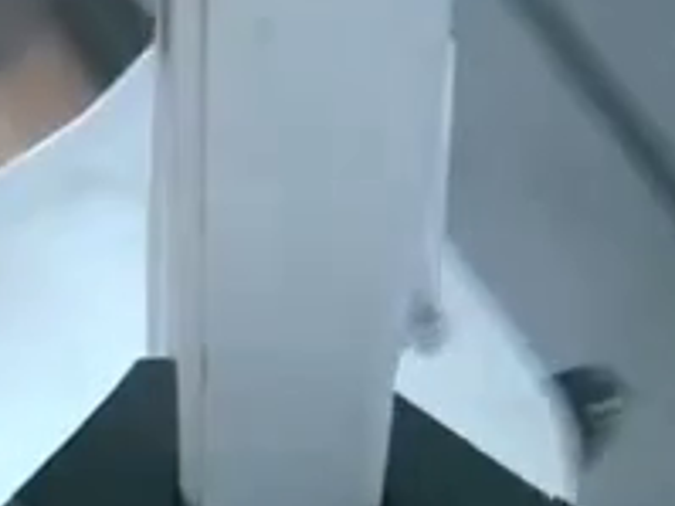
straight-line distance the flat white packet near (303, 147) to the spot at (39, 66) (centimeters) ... 27
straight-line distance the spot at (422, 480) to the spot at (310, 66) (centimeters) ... 3
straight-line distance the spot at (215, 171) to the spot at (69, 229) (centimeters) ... 24
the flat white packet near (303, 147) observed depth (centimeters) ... 7
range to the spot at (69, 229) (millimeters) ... 298
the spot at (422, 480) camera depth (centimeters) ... 8
